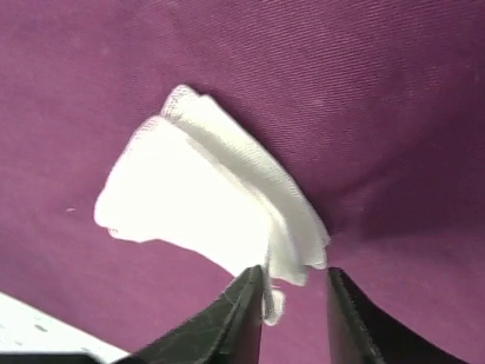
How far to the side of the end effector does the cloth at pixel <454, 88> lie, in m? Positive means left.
-0.036
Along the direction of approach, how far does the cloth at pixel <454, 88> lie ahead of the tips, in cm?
0.6
